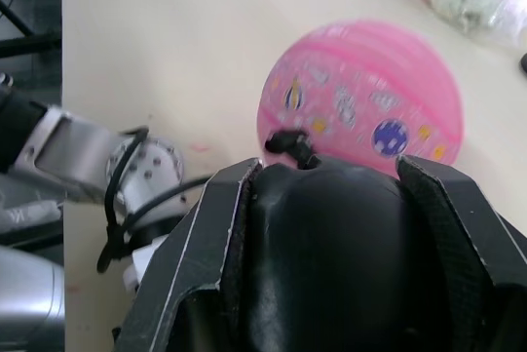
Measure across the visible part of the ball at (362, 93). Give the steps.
Actual span ≈ 16.3 cm
Endpoints: (269, 74), (463, 115)
Apparent span = √((463 − 269)² + (115 − 74)²) = 198 px
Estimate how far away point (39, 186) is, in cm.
28.1
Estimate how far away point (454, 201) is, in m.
0.07
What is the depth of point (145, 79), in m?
0.48
